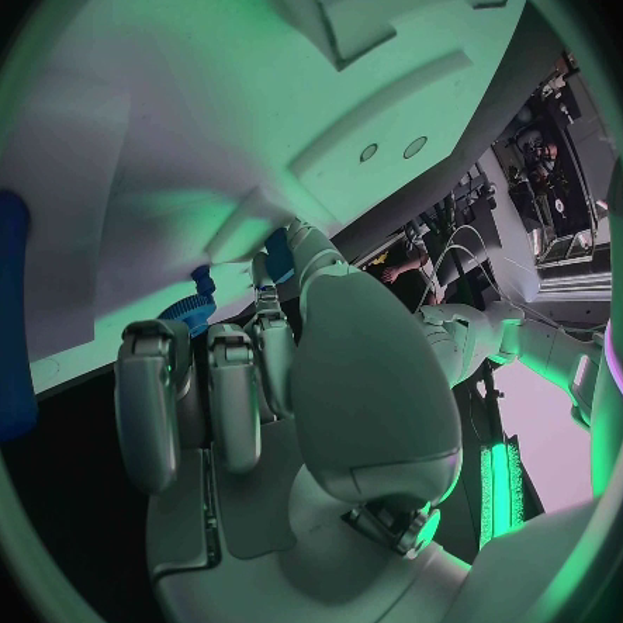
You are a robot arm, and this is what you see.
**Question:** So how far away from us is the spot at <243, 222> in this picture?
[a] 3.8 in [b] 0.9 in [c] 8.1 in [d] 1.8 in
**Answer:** [a] 3.8 in

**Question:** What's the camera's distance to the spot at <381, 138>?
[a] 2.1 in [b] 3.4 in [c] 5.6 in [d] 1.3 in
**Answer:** [b] 3.4 in

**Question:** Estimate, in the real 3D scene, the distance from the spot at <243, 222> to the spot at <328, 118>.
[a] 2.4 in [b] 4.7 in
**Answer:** [a] 2.4 in

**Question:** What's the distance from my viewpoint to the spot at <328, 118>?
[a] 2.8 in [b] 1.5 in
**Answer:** [a] 2.8 in

